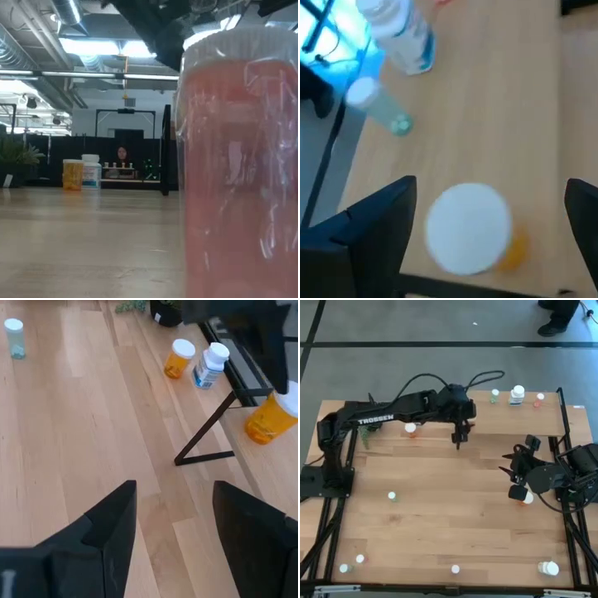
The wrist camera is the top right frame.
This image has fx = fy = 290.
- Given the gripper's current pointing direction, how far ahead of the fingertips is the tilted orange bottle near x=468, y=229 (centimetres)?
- About 2.2 centimeters
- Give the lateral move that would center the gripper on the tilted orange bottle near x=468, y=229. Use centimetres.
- Left: 0.9 centimeters
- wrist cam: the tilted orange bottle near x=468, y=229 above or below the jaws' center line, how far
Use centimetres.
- Down: 3.4 centimeters
